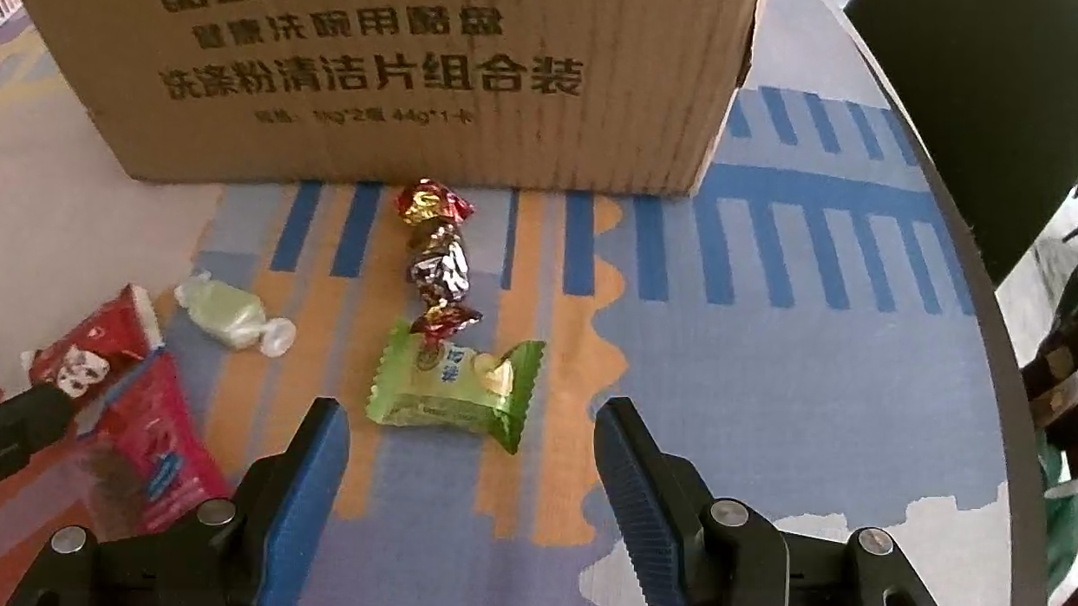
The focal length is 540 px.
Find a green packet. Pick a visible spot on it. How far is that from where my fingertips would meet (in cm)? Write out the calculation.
Where the fingertips would meet: at (476, 411), depth ≈ 12.9 cm
Green packet: at (427, 385), depth ≈ 13.3 cm
Forward = object depth − fingertip depth = 13.3 − 12.9 = 0.4 cm
Right of the fingertips ≈ -1.2 cm
Down from the fingertips ≈ -0.6 cm
Total distance = √(forward² + right² + down²) = √(0.4² + (-1.2)² + (-0.6)²) = 1.4 cm
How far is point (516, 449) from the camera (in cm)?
13.1
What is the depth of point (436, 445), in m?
0.140
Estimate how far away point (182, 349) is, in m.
0.160
